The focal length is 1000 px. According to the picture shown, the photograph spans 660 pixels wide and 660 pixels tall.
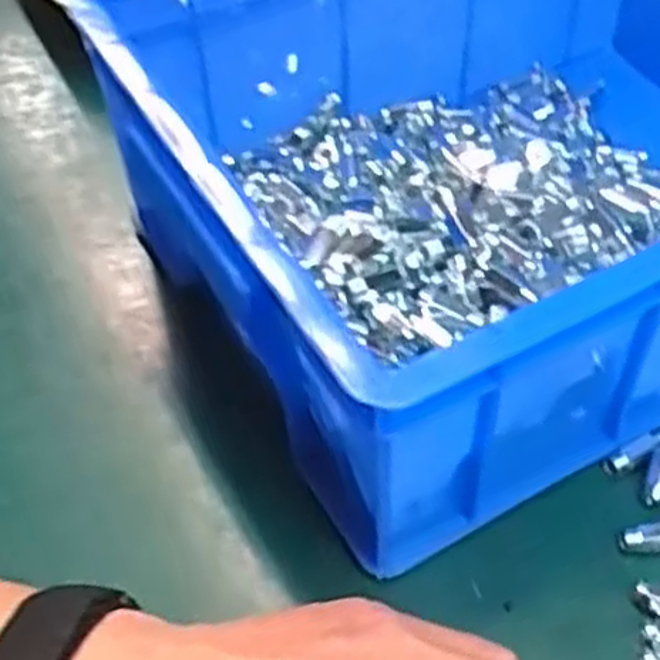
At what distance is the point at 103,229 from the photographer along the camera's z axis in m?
0.536

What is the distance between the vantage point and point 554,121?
1.865ft

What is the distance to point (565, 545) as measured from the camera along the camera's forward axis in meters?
0.405

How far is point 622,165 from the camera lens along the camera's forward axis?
54.1cm

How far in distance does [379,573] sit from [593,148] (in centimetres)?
28.5

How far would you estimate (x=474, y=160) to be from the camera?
19.09 inches

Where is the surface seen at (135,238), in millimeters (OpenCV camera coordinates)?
(-98, -46, 533)

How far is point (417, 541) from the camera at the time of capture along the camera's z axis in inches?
15.80

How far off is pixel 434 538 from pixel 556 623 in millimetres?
60

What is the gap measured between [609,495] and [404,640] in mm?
152

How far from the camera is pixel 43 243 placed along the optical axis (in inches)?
20.94

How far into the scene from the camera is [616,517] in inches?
16.25

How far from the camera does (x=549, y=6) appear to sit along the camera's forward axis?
0.586m

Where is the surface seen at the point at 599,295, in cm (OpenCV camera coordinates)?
(9.2, -1.2, 33.3)

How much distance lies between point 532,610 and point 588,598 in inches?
0.93

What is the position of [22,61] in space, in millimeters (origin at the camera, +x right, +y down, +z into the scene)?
(-184, -161, 644)
